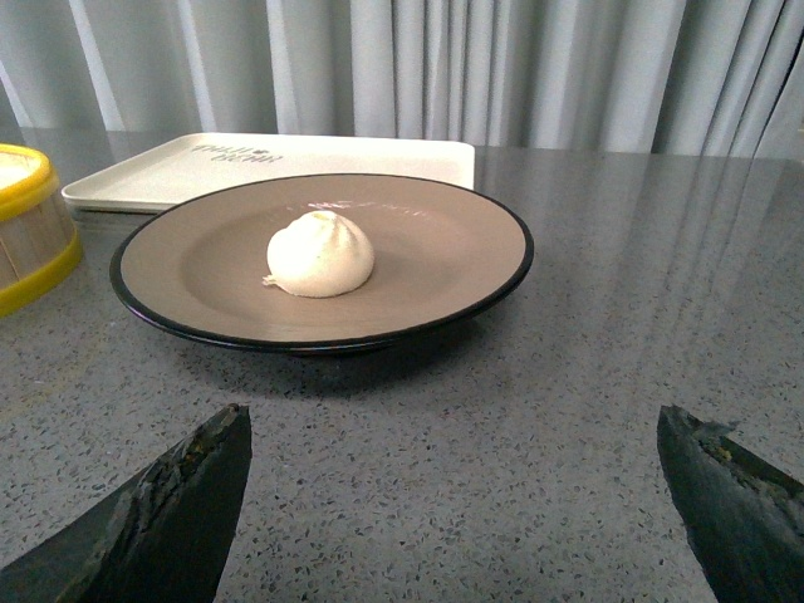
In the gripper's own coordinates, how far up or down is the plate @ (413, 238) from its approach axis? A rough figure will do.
Down by 6 cm.
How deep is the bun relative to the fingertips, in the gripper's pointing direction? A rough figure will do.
~17 cm.
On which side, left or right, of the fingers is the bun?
Left.
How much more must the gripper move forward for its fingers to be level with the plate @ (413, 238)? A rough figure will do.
~23 cm.
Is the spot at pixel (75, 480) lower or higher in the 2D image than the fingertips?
Lower.
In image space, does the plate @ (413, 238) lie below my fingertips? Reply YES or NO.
NO.
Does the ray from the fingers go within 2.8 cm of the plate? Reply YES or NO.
NO.
